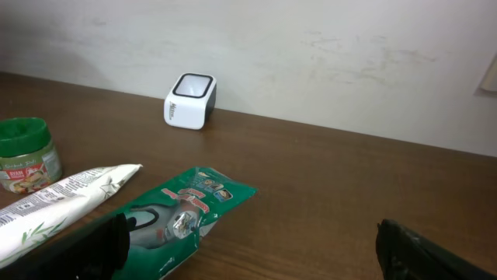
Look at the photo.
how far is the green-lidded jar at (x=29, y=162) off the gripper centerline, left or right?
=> Around 27.2cm to the left.
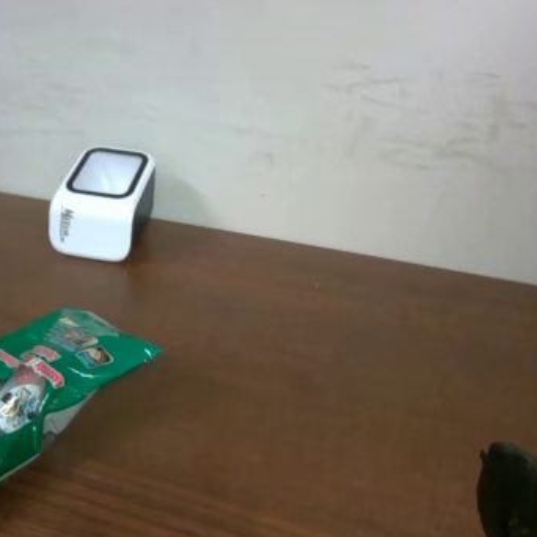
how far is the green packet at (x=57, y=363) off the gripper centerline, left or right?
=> Around 10.1cm to the left.
